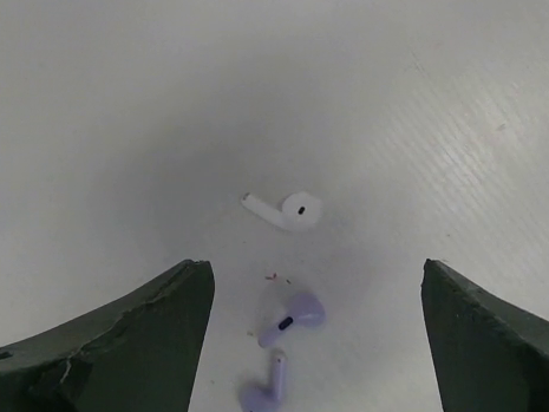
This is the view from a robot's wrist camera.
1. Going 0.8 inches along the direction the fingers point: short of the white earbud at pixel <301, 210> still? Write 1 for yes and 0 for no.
1
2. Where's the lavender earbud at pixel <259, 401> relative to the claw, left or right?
Left.
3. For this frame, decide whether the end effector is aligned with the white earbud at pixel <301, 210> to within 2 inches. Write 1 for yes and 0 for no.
1
